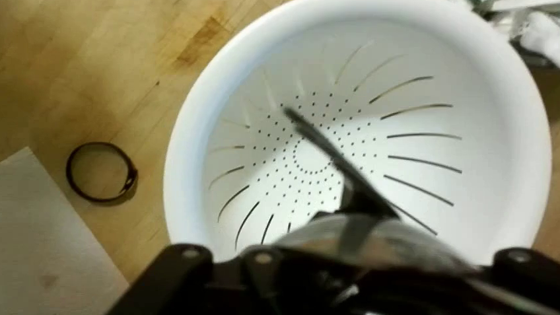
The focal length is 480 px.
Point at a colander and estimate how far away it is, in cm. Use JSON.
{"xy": [385, 62], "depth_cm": 37.2}
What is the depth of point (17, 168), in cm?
45.3
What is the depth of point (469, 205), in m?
0.39
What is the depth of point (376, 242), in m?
0.14
